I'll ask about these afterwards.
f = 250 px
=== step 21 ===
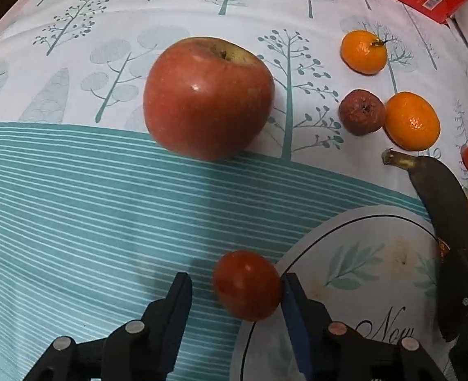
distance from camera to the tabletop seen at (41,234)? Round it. Around 5 in.
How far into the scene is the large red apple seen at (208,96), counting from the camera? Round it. Around 4 in.
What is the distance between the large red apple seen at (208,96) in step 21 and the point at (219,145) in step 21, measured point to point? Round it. Around 1 in.
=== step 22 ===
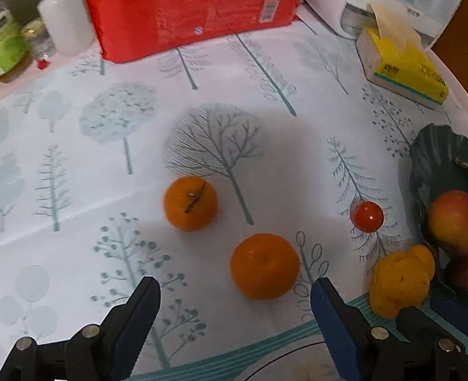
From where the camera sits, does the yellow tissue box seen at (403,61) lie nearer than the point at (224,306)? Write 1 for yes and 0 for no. 0
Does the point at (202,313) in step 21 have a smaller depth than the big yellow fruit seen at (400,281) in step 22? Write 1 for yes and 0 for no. 1
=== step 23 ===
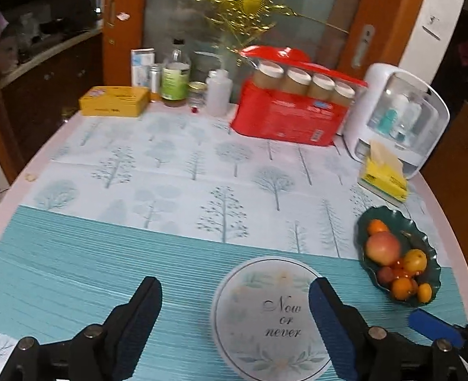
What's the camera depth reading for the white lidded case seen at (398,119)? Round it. Around 23 in.
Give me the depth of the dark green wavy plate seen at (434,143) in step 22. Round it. Around 9 in.
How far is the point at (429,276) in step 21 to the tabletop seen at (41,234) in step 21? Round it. Around 11 in.
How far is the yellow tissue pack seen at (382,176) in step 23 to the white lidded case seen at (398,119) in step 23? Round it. Around 8 in.
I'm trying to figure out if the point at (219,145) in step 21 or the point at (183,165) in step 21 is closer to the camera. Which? The point at (219,145) in step 21.
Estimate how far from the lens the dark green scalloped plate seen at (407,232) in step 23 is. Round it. Around 19 in.
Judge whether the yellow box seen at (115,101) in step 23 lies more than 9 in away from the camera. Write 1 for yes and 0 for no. 1
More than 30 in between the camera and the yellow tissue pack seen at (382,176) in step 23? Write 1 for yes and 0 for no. 0
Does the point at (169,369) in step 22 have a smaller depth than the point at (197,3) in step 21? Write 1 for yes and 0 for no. 1
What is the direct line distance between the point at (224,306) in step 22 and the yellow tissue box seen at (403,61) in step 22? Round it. Around 14 in.
